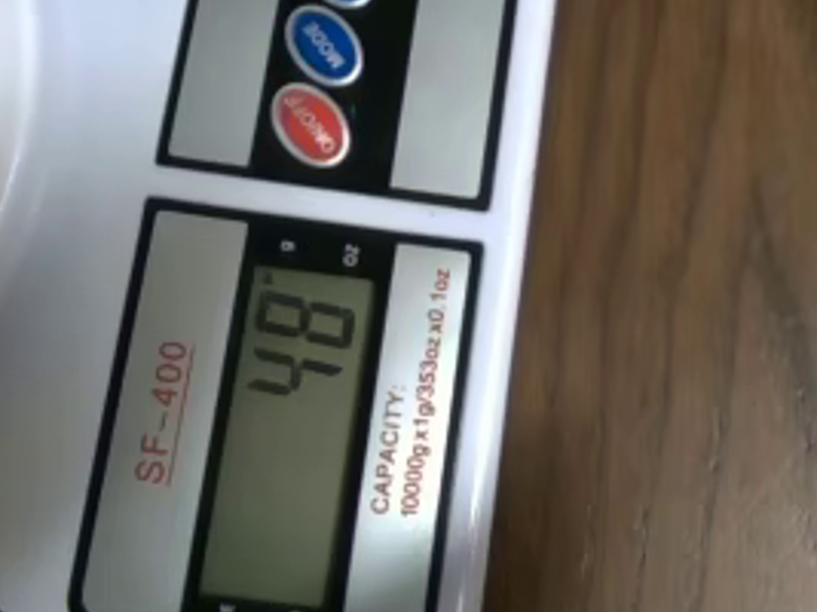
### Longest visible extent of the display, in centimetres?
5.1 centimetres.

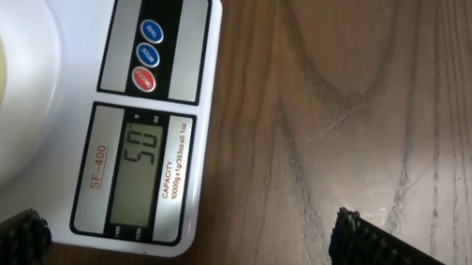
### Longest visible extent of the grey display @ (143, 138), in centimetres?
5.1 centimetres.

